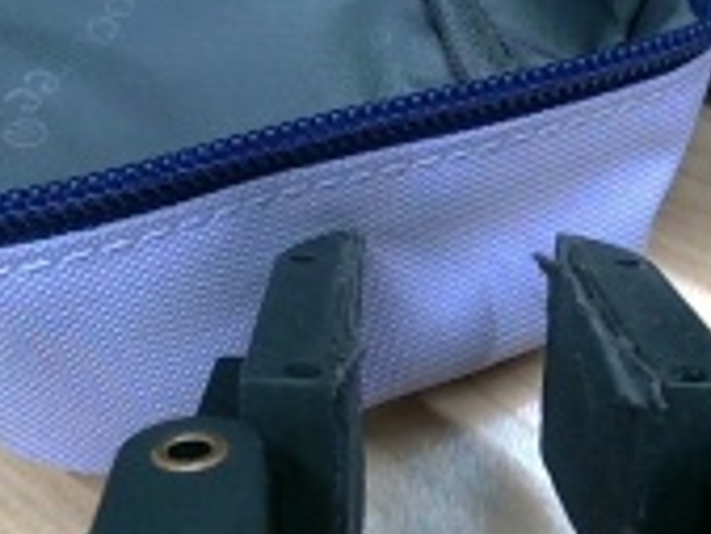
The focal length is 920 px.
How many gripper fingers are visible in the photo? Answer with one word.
Two
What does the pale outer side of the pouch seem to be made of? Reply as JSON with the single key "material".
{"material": "woven fabric"}
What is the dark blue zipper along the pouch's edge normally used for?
It is used for opening and closing the pouch.
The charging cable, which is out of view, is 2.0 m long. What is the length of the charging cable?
2.0 m
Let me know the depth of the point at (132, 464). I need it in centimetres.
6.5
